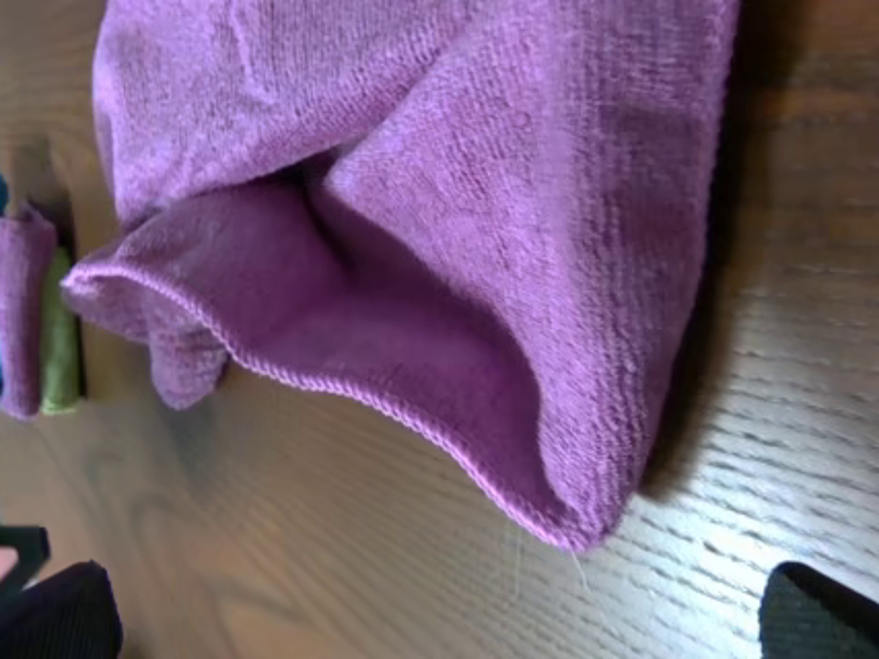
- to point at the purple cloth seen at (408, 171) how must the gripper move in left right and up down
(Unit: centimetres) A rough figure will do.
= left 0, then up 5
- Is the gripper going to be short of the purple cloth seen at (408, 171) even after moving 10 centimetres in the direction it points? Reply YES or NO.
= NO
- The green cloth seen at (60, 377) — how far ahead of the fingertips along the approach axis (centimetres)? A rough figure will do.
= 33
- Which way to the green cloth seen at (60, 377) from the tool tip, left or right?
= left
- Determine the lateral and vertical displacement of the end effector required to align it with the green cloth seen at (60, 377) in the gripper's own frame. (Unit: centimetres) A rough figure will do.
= left 25, then down 12
